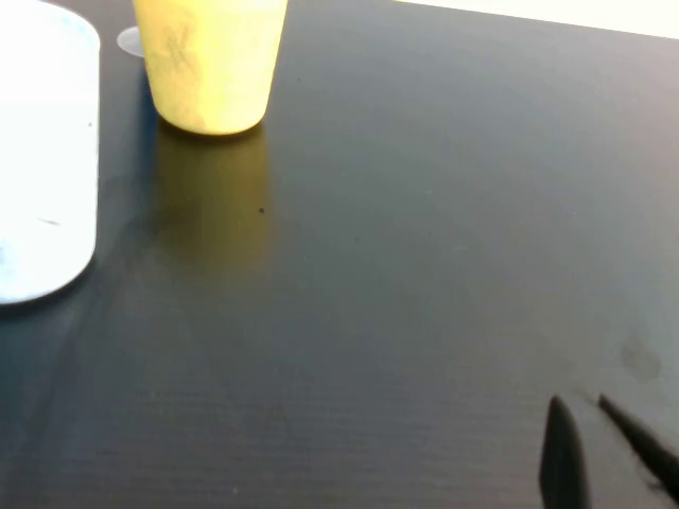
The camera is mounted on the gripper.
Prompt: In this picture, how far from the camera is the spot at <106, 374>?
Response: 21.4 centimetres

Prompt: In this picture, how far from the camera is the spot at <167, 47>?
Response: 31.1 centimetres

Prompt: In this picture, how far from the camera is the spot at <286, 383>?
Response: 22.0 centimetres

